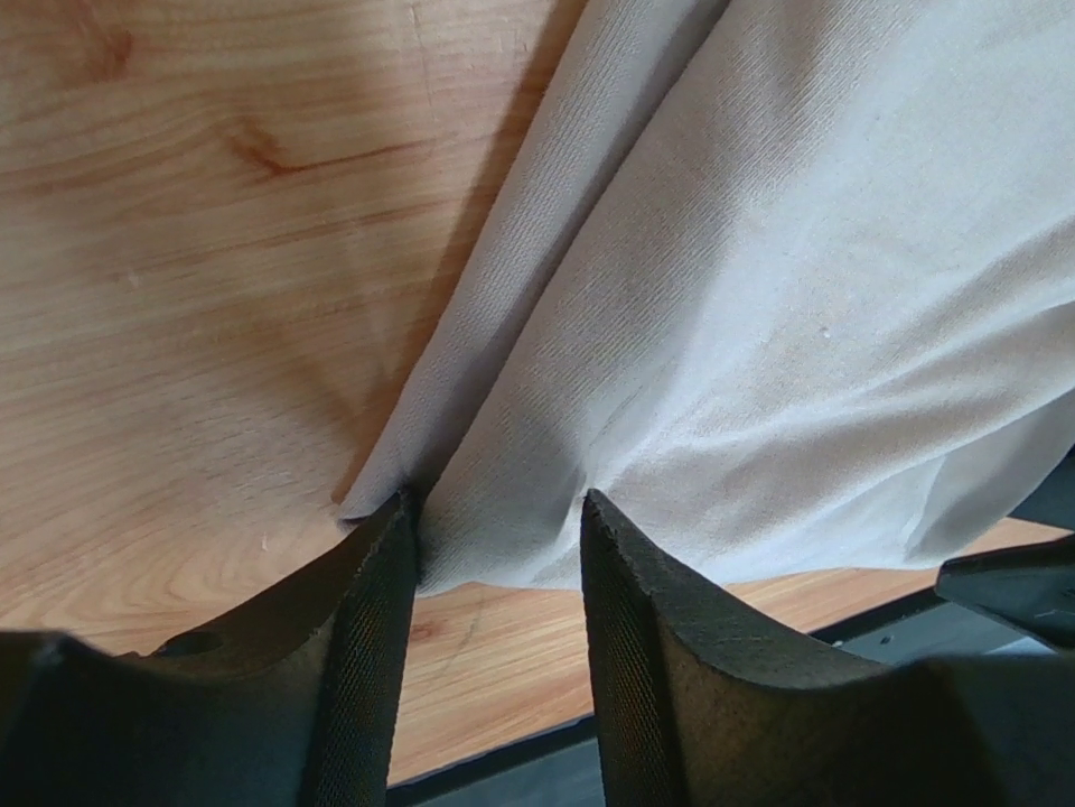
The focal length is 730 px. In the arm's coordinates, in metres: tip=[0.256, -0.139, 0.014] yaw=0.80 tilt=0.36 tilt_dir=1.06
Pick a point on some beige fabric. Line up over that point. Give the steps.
Beige fabric: at (851, 252)
Spot straight below the gripper: (496, 502)
Gap right in the image ≈ 0.076 m
Gap up in the image ≈ 0.041 m
Image right, in the arm's axes = (cos(yaw), sin(yaw)) = (cos(0.80), sin(0.80)) = (0.697, 0.717)
Image up, in the arm's axes = (-sin(yaw), cos(yaw)) = (-0.717, 0.697)
Move = gap right × image right + gap up × image up = 0.076 × (0.697, 0.717) + 0.041 × (-0.717, 0.697) = (0.024, 0.083) m
New position = tip + move = (0.256, -0.139) + (0.024, 0.083) = (0.280, -0.056) m
Distance to move = √(0.024² + 0.083²) = 0.086 m
Lined up before moving (within 0.02 m)? 0.086 ≥ 0.02, so no
